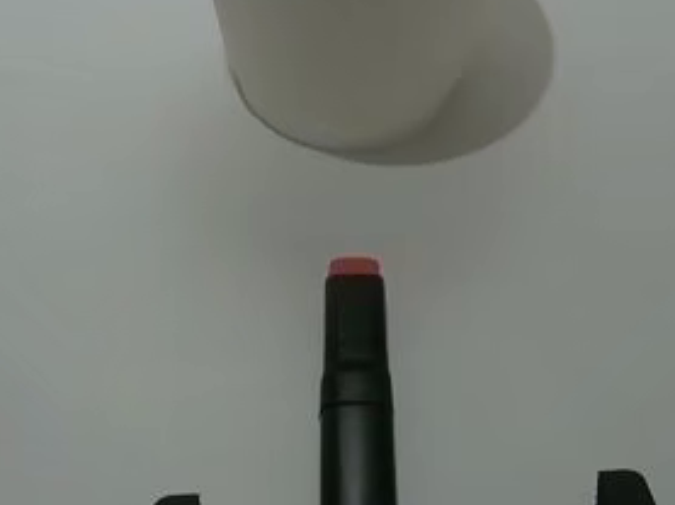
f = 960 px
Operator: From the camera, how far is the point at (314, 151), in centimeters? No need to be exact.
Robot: 25 centimeters.
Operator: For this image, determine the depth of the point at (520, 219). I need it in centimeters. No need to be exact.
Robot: 24 centimeters.
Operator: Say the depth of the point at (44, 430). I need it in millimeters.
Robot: 207 millimeters.
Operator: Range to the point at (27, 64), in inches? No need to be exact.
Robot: 10 inches.
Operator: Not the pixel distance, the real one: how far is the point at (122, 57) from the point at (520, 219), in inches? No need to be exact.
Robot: 5 inches.
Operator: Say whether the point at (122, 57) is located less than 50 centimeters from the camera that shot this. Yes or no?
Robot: Yes.
